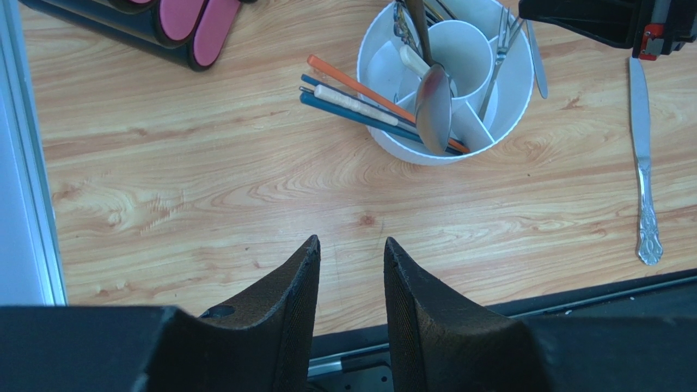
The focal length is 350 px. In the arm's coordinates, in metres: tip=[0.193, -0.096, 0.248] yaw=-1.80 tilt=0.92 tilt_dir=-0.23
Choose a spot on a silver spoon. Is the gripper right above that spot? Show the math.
Silver spoon: pixel (434, 102)
Going straight down, the gripper lands at: (354, 226)
Error right in the picture ≈ 0.043 m
Error up in the picture ≈ 0.073 m
Picture right, in the arm's axes = (cos(yaw), sin(yaw)) = (cos(-1.80), sin(-1.80)) = (-0.227, -0.974)
Picture up, in the arm's axes = (-sin(yaw), cos(yaw)) = (0.974, -0.227)
Move = error right * picture right + error up * picture up = 0.043 * (-0.227, -0.974) + 0.073 * (0.974, -0.227) = (0.061, -0.058) m
Goal = tip + move = (0.193, -0.096) + (0.061, -0.058) = (0.254, -0.154) m
Length of the move = sqrt(0.061^2 + (-0.058)^2) = 0.084 m
Lined up (within 0.02 m)? 0.084 >= 0.02, so no
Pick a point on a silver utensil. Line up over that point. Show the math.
Silver utensil: pixel (649, 249)
Going straight down, the gripper lands at: (354, 226)
Error right in the picture ≈ 0.328 m
Error up in the picture ≈ -0.023 m
Picture right, in the arm's axes = (cos(yaw), sin(yaw)) = (cos(-1.80), sin(-1.80)) = (-0.227, -0.974)
Picture up, in the arm's axes = (-sin(yaw), cos(yaw)) = (0.974, -0.227)
Move = error right * picture right + error up * picture up = 0.328 * (-0.227, -0.974) + (-0.023) * (0.974, -0.227) = (-0.097, -0.314) m
Goal = tip + move = (0.193, -0.096) + (-0.097, -0.314) = (0.096, -0.410) m
Length of the move = sqrt((-0.097)^2 + (-0.314)^2) = 0.329 m
Already lined up (within 0.02 m)? 0.329 >= 0.02, so no
